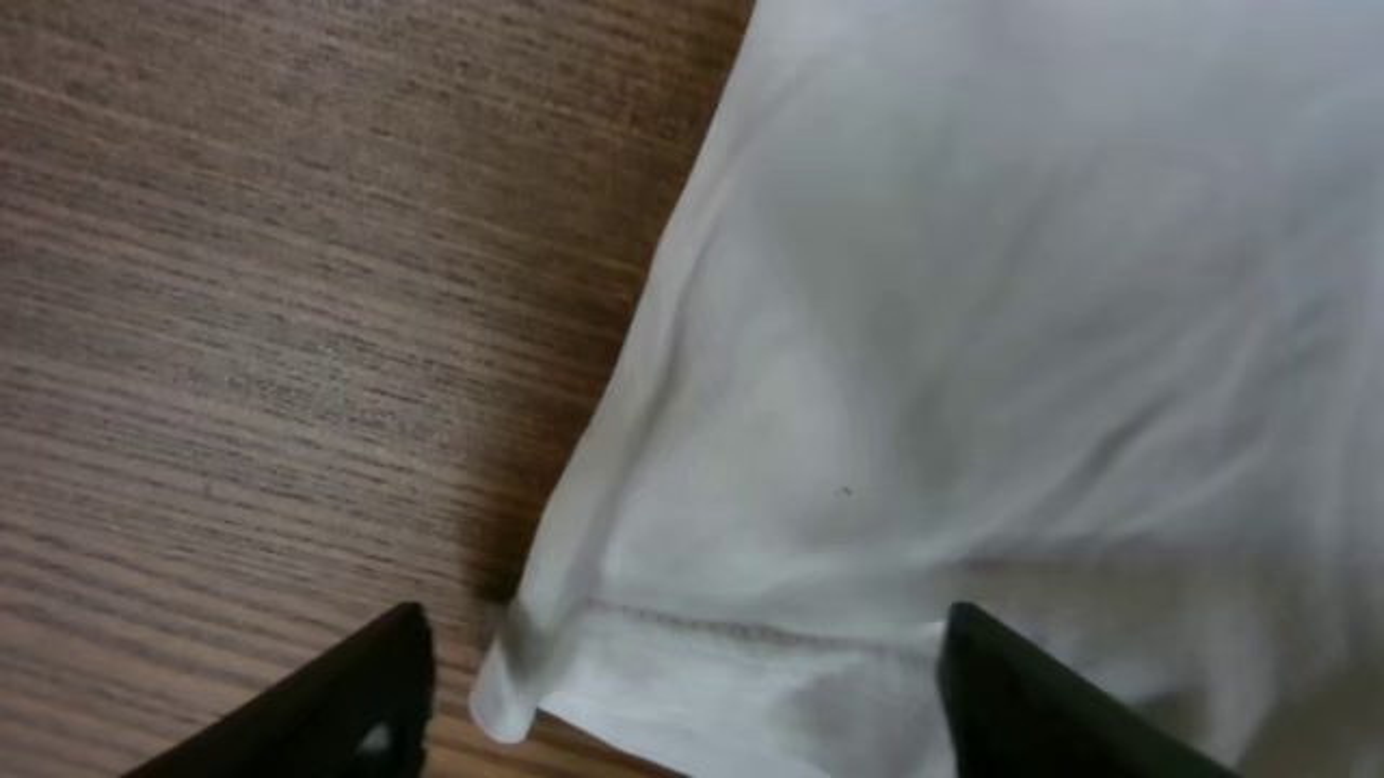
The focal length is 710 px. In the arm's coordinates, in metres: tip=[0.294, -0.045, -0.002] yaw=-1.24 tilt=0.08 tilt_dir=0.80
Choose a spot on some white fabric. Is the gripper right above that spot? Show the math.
White fabric: at (997, 385)
Spot straight below the gripper: (689, 603)
Gap right in the image ≈ 0.039 m
Gap up in the image ≈ 0.034 m
Image right, in the arm's axes = (cos(yaw), sin(yaw)) = (cos(-1.24), sin(-1.24)) = (0.325, -0.946)
Image up, in the arm's axes = (-sin(yaw), cos(yaw)) = (0.946, 0.325)
Move = gap right × image right + gap up × image up = 0.039 × (0.325, -0.946) + 0.034 × (0.946, 0.325) = (0.045, -0.026) m
New position = tip + move = (0.294, -0.045) + (0.045, -0.026) = (0.339, -0.071) m
Length of the move = √(0.045² + (-0.026)²) = 0.052 m
Lined up (within 0.02 m)? 0.052 ≥ 0.02, so no
